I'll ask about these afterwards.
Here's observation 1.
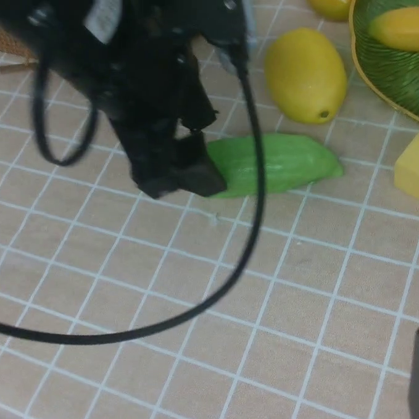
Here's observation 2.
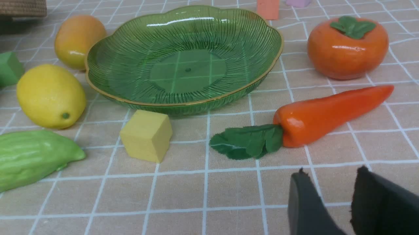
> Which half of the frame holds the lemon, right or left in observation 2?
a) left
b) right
a)
